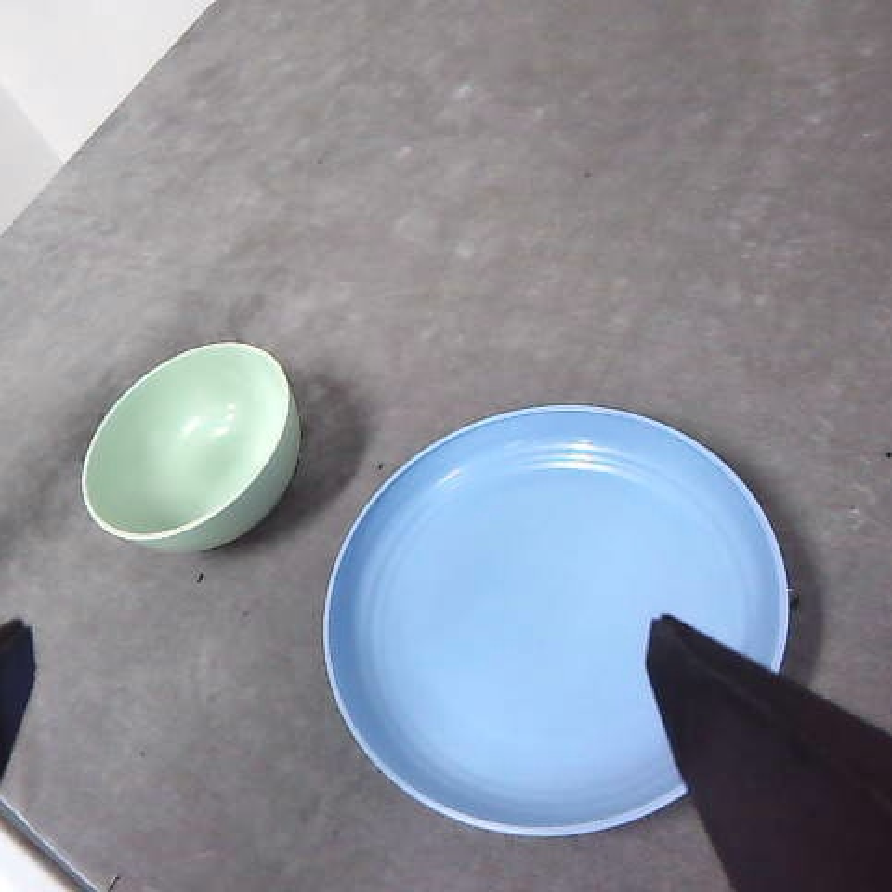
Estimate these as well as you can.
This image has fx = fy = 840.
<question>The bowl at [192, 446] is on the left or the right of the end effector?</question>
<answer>The bowl at [192, 446]? left.</answer>
